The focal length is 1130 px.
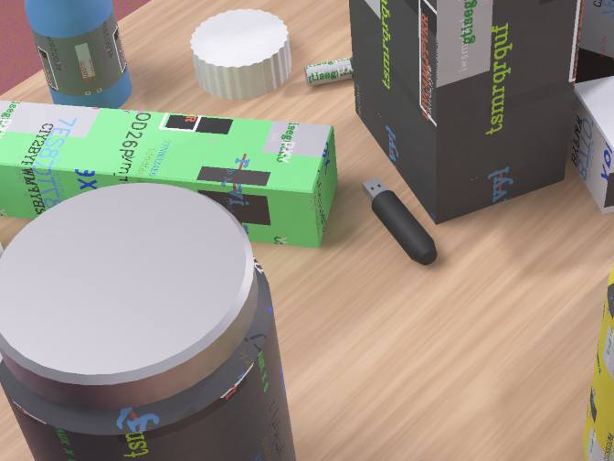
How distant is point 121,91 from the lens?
0.582 metres

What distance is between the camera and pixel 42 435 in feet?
1.049

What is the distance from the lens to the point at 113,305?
31.3 cm

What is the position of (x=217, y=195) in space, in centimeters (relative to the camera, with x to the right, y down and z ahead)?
(-3.9, -1.5, 49.1)

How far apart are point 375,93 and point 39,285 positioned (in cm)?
24.6

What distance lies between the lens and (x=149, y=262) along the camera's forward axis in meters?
0.324

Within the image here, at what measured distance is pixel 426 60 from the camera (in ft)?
1.483

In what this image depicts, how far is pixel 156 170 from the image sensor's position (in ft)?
1.623

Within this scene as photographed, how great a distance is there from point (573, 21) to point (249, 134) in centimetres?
14.7

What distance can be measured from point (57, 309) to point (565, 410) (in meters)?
0.211

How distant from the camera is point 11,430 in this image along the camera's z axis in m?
0.446

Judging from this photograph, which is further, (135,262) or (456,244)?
(456,244)

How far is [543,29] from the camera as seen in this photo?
0.453 meters

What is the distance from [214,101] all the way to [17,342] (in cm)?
29.5

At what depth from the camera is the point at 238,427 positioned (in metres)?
0.328

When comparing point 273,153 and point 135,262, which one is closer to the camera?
point 135,262

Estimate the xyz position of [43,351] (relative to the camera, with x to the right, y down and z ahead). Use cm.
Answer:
(-7.1, 3.3, 30.4)

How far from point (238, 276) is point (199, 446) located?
0.050m

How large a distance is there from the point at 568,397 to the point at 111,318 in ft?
0.668

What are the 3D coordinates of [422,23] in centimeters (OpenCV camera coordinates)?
(4.5, -8.1, 44.3)
